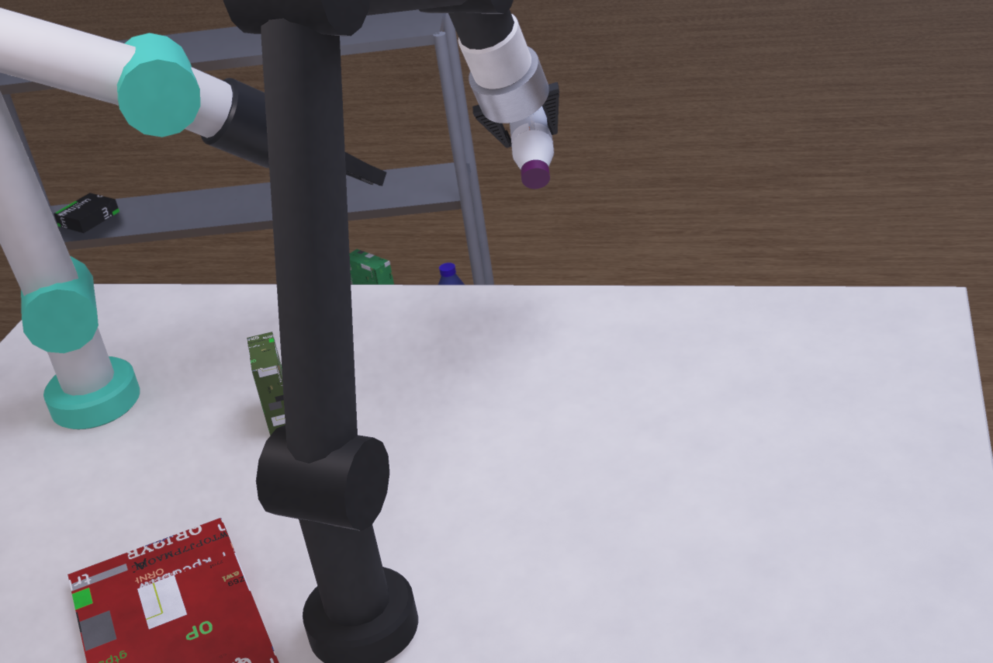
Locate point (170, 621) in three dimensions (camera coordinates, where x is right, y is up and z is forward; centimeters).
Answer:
(-29.4, -26.1, 114.8)

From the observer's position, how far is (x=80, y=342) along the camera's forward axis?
4.569 ft

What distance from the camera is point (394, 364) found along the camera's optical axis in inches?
57.96

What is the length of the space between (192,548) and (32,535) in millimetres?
194

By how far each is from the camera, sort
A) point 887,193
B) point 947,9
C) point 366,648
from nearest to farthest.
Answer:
point 366,648
point 887,193
point 947,9

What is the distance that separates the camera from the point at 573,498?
1.237 m

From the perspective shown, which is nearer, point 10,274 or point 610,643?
point 610,643

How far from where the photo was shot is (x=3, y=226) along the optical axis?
1.321 meters

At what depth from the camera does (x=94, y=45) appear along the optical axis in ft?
4.067

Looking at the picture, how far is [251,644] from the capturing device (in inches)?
43.71

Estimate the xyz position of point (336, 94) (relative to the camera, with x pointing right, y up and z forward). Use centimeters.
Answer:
(-11.7, 17.3, 92.9)

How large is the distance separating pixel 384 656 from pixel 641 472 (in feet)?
1.066

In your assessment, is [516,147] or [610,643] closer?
[610,643]

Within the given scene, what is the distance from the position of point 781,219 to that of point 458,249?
850mm

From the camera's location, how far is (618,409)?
4.415 feet

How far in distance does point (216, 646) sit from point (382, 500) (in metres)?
0.217

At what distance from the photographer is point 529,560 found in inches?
46.19
